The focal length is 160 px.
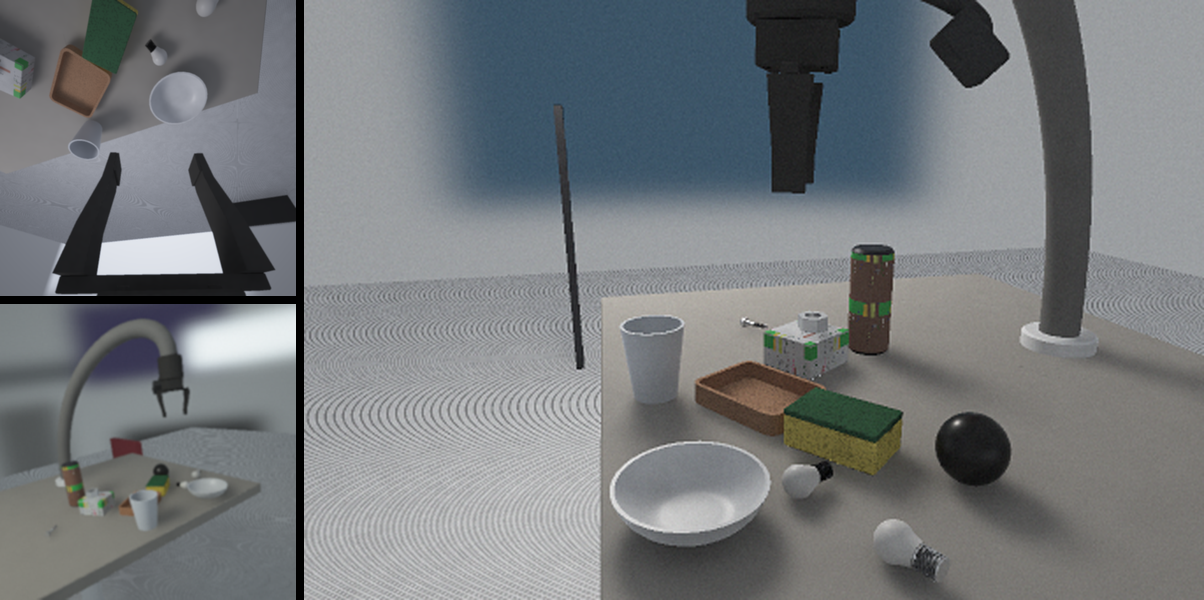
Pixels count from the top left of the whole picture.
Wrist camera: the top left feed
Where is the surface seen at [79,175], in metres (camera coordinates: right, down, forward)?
(-0.925, 0.372, 2.084)

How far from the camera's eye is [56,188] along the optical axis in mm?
2328

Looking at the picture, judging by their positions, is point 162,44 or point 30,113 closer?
point 162,44

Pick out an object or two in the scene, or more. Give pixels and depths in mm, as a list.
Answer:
- tray (78,82): 310 mm
- bowl (178,98): 332 mm
- bulb (156,53): 255 mm
- sponge (108,32): 223 mm
- cup (89,135): 336 mm
- box (15,70): 255 mm

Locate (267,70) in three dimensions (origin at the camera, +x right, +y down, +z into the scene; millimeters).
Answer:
(835, -547, 1090)

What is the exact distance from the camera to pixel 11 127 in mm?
398

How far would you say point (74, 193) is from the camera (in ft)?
8.074

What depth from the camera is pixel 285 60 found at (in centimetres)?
104.7

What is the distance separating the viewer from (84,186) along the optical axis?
2.289 metres

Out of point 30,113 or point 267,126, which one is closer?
point 30,113

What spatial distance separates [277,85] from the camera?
1.169 meters

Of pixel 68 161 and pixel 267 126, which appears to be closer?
pixel 267 126

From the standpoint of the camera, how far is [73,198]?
2585 mm

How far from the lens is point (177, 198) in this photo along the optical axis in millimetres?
2562

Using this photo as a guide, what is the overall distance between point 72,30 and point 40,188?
2674 millimetres

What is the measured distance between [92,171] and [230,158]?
170.1cm

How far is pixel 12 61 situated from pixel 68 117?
0.473 ft

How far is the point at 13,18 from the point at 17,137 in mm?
292
